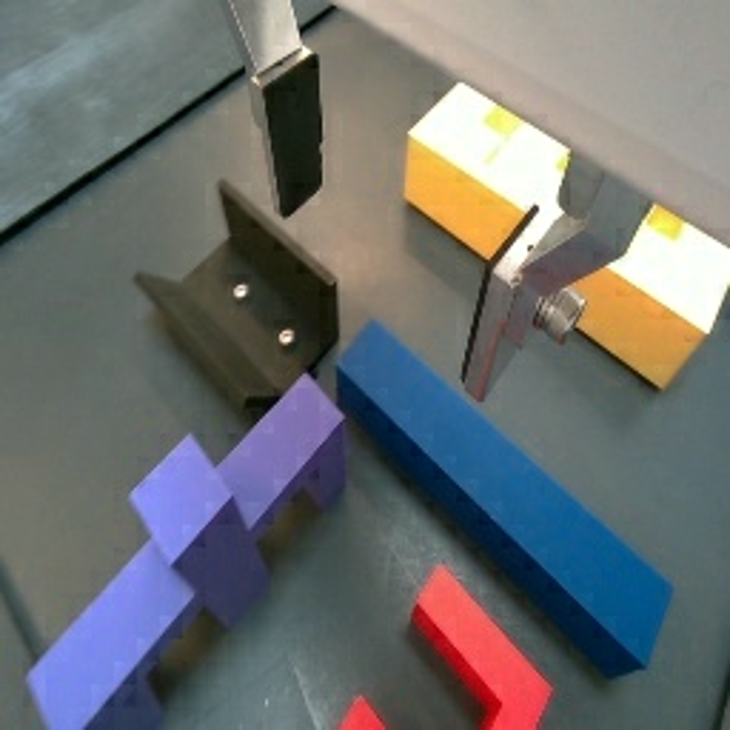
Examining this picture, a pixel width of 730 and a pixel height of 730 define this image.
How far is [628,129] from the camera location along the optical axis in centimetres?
6.2

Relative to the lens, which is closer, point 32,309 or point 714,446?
point 714,446

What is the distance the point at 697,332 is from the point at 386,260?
8.47 inches

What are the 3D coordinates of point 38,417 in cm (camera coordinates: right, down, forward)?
(-22.2, 2.8, 30.7)

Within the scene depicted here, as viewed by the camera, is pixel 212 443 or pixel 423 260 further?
pixel 423 260

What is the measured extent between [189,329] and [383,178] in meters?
0.213

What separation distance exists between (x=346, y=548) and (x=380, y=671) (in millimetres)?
54

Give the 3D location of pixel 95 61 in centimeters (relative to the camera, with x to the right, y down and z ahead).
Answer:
(-24.4, -21.3, 41.2)

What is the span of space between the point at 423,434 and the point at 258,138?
0.300 meters

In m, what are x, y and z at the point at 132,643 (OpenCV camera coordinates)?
(-0.094, 0.088, 0.186)

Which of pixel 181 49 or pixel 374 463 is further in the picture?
pixel 181 49

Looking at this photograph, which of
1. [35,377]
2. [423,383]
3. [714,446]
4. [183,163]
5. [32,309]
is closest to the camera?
[423,383]

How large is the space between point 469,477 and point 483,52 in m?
0.201

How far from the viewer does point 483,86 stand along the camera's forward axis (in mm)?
75

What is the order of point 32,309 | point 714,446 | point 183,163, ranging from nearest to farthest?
point 714,446, point 32,309, point 183,163

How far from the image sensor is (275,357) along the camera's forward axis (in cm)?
32.0

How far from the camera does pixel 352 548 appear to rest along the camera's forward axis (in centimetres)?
26.9

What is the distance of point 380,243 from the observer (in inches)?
14.84

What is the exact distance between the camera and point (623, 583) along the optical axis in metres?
0.225

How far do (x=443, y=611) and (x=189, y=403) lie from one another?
197 millimetres

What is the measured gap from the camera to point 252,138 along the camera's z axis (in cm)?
43.9

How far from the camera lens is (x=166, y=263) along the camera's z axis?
14.48 inches

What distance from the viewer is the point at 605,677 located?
9.40 inches
